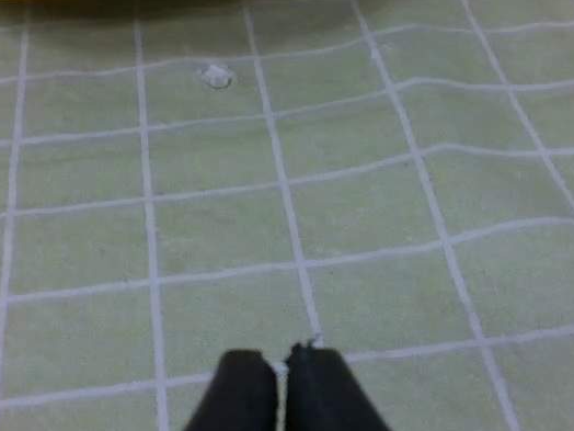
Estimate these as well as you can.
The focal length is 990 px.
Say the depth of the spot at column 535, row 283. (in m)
~0.310 metres
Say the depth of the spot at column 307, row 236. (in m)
~0.327 metres
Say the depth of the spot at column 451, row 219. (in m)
~0.331 metres
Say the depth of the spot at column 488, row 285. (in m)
~0.311 metres
